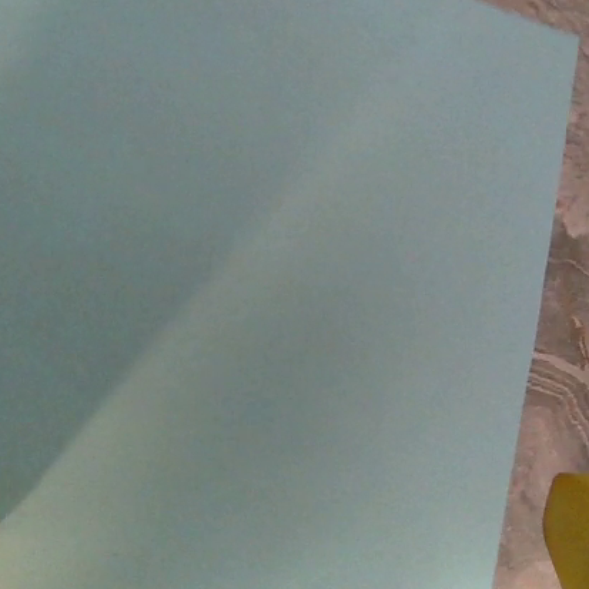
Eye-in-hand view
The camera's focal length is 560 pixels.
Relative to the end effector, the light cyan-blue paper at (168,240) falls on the left.
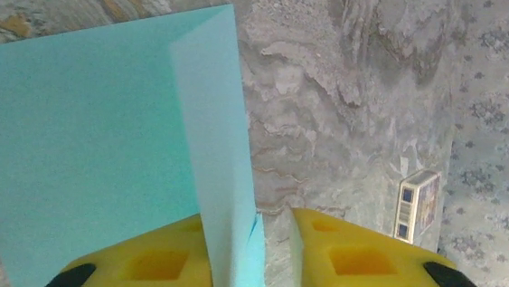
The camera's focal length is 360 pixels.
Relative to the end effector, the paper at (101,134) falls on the left.
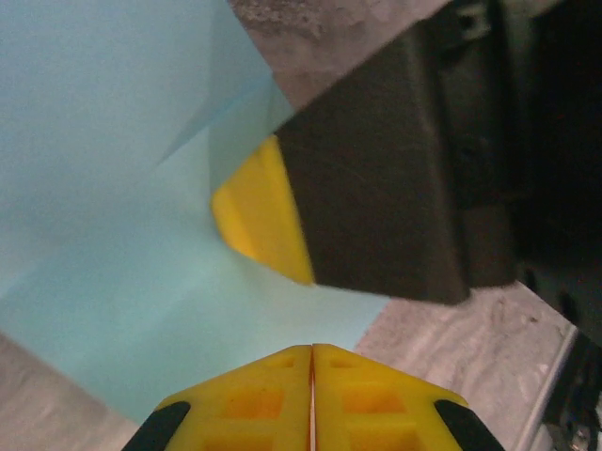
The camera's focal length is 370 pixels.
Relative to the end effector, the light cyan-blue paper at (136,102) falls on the left.
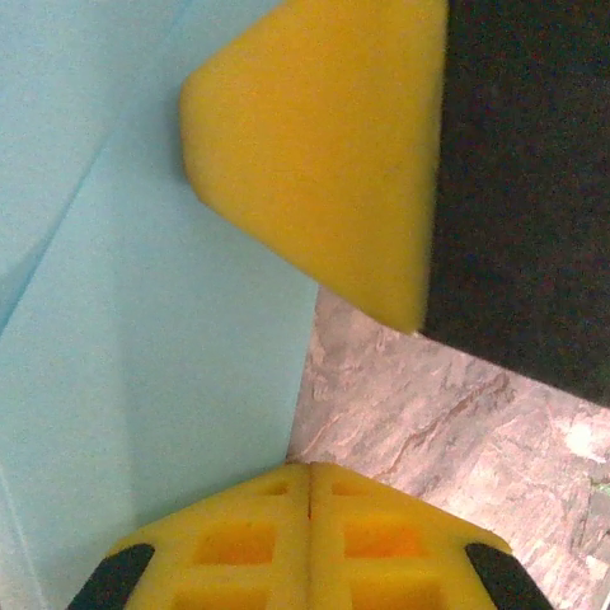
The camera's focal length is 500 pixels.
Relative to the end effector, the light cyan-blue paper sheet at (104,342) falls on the left.
